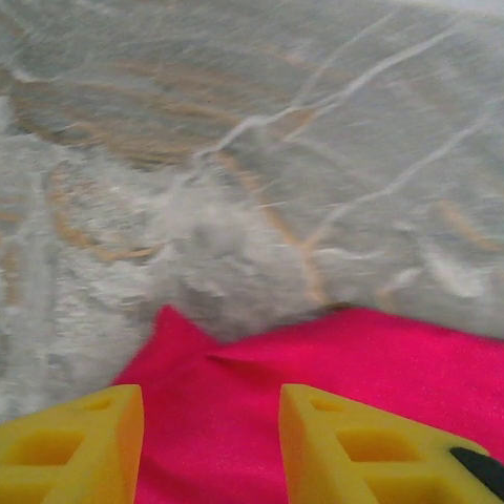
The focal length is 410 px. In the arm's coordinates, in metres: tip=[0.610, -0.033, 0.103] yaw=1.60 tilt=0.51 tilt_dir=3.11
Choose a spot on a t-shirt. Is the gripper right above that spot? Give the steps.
T-shirt: pixel (347, 368)
Going straight down, the gripper lands at: (205, 355)
Error right in the picture ≈ 0.055 m
Error up in the picture ≈ -0.006 m
Picture right, in the arm's axes = (cos(yaw), sin(yaw)) = (cos(1.60), sin(1.60)) = (-0.029, 1.000)
Picture up, in the arm's axes = (-sin(yaw), cos(yaw)) = (-1.000, -0.029)
Move = error right × picture right + error up × picture up = 0.055 × (-0.029, 1.000) + (-0.006) × (-1.000, -0.029) = (0.004, 0.055) m
Goal = tip + move = (0.610, -0.033) + (0.004, 0.055) = (0.614, 0.022) m
Distance to move = √(0.004² + 0.055²) = 0.055 m
Lined up (within 0.02 m)? 0.055 ≥ 0.02, so no
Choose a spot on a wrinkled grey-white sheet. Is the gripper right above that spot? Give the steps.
Wrinkled grey-white sheet: pixel (179, 158)
Going straight down, the gripper lands at: (205, 355)
Error right in the picture ≈ -0.010 m
Error up in the picture ≈ 0.076 m
Picture right, in the arm's axes = (cos(yaw), sin(yaw)) = (cos(1.60), sin(1.60)) = (-0.029, 1.000)
Picture up, in the arm's axes = (-sin(yaw), cos(yaw)) = (-1.000, -0.029)
Move = error right × picture right + error up × picture up = -0.010 × (-0.029, 1.000) + 0.076 × (-1.000, -0.029) = (-0.076, -0.012) m
Goal = tip + move = (0.610, -0.033) + (-0.076, -0.012) = (0.534, -0.045) m
Distance to move = √((-0.076)² + (-0.012)²) = 0.077 m
Lined up (within 0.02 m)? 0.077 ≥ 0.02, so no
